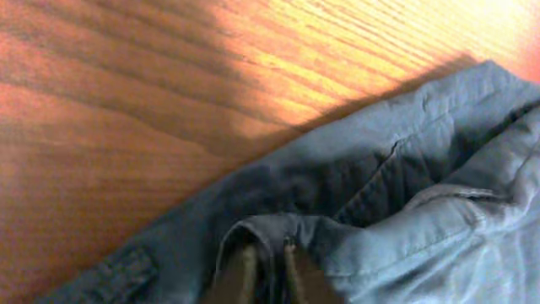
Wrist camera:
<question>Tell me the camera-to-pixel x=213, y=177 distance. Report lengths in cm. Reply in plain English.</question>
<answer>Looking through the camera, pixel x=213, y=177 is about 12.5 centimetres away.</answer>
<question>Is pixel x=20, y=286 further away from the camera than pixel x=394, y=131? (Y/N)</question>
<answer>N</answer>
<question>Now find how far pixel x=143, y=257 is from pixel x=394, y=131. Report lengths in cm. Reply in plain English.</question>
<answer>The 3D distance between pixel x=394, y=131 and pixel x=143, y=257 comes to 15.6 centimetres.</answer>
